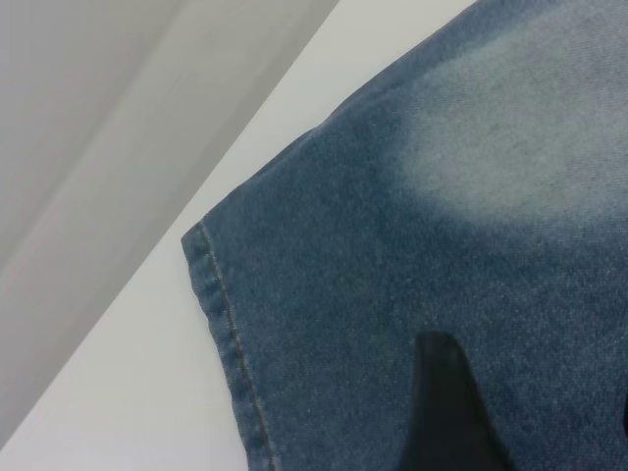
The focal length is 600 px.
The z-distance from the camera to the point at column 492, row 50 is 10.4 inches.
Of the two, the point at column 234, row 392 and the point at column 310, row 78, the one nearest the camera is the point at column 234, row 392.
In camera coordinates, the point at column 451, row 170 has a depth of 9.9 inches.
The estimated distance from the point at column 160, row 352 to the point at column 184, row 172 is 4.1 inches.
